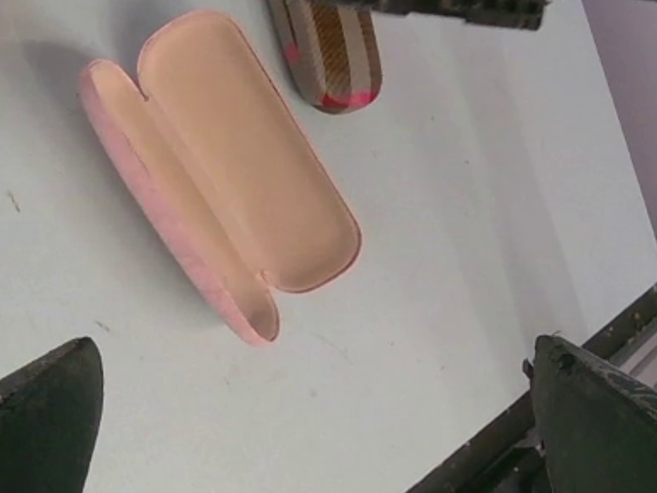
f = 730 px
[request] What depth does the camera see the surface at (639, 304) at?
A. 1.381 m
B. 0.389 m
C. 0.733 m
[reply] C
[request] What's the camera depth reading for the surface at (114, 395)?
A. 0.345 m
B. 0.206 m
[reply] A
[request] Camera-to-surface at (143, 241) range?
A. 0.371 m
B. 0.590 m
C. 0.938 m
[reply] A
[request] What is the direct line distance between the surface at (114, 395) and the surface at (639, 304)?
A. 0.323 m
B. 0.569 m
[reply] B
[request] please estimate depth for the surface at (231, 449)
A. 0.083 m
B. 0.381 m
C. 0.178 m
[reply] B
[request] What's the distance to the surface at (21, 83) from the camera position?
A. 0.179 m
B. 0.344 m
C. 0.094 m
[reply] B
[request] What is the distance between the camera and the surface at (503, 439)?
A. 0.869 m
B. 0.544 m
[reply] B
